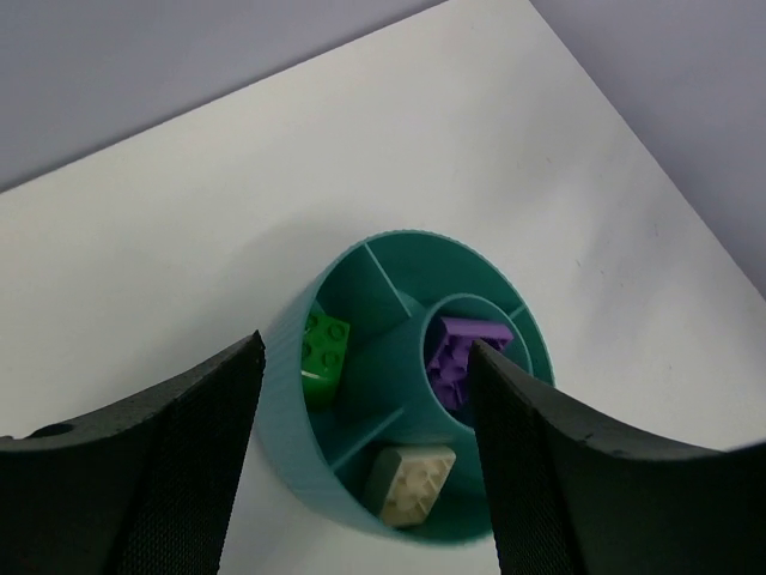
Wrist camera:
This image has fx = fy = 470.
Question: I need to line up with the purple lego. How far sideways? Use metres. Leave out the unit. Use signs: + is left.
Answer: -0.037

Question: I need the approach-axis distance from the fingertips to the round teal plastic bowl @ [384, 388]. Use metres. Leave out the unit.
Answer: 0.020

Question: Would you say the lime-green plastic brick is less than 0.2 meters from the gripper's fingertips?
Answer: yes

Question: distance left right from fingers to the round teal plastic bowl? Use metres. Leave out the unit. Positive means left.
Answer: -0.007

